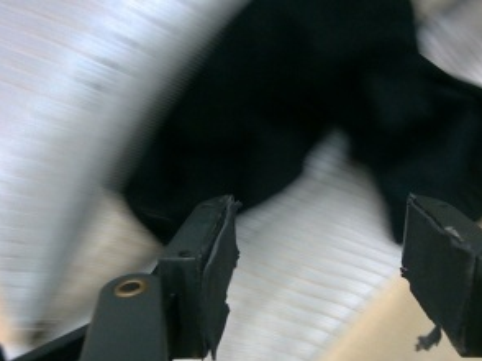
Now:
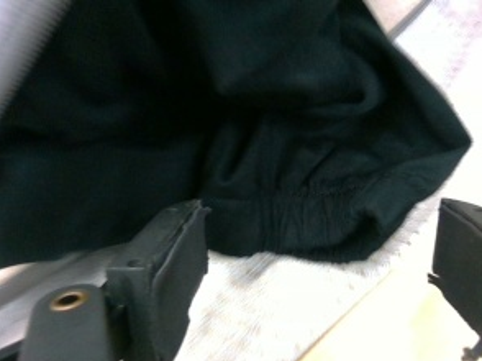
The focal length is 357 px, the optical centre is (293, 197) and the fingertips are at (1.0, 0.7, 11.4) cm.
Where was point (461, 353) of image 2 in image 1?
[416, 341]
